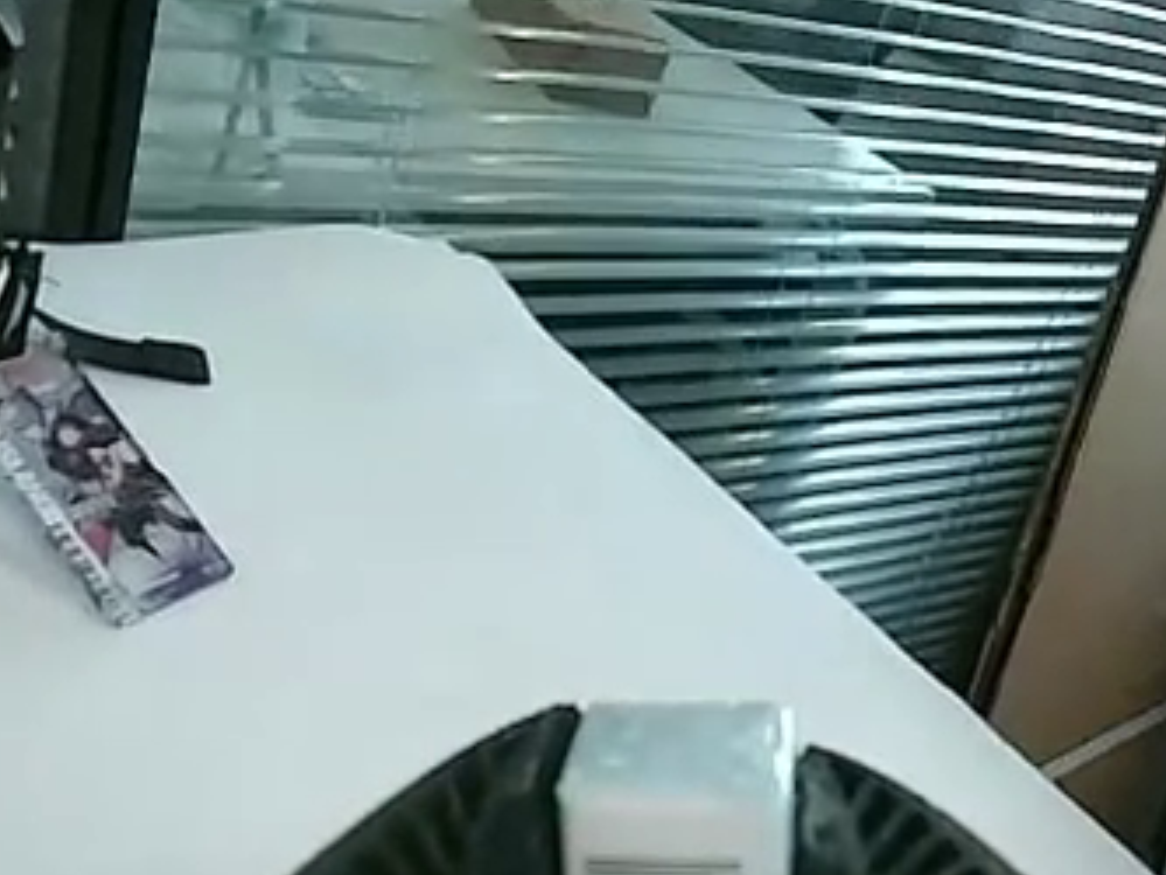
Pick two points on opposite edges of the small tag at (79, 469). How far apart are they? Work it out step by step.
Actual size ≈ 9.5 cm
Opposite edges: (3, 360), (173, 604)
Size in the image = √((173 − 3)² + (604 − 360)²) = 297 px
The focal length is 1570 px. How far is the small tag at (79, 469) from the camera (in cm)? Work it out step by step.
Distance = focal length × actual size ÷ size in the image = 1570 × 9.5 ÷ 297 = 50.2 cm
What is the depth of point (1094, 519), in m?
1.264
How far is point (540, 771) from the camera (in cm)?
12.7
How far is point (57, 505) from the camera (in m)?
0.481
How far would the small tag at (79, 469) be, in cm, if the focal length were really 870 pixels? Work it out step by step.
Distance = focal length × actual size ÷ size in the image = 870 × 9.5 ÷ 297 = 27.8 cm
